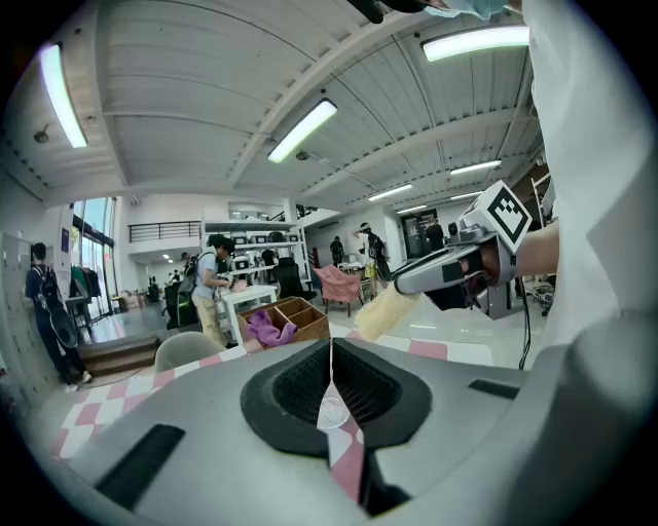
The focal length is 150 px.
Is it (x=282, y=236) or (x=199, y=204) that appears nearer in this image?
(x=282, y=236)

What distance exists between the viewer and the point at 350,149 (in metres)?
2.420

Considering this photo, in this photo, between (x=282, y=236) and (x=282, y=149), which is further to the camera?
(x=282, y=236)

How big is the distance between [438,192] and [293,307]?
6.421 m

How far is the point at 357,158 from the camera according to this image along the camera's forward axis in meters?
2.736

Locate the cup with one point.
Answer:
(331,412)

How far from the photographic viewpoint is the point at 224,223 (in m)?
2.200

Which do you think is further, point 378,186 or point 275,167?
point 378,186

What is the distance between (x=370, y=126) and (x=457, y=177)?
353.8cm

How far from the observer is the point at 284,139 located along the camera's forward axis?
1559 millimetres

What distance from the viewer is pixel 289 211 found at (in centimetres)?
360.1

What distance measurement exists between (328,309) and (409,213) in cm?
469.0

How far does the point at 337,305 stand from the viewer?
3112mm

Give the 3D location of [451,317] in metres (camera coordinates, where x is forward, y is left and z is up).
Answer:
(1.696, -1.635, -0.745)

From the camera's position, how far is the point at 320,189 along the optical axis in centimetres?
351.8

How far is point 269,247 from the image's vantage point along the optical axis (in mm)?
2929

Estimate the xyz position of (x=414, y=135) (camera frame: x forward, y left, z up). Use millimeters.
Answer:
(1992, -1445, 2170)

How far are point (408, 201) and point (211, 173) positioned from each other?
19.497 feet
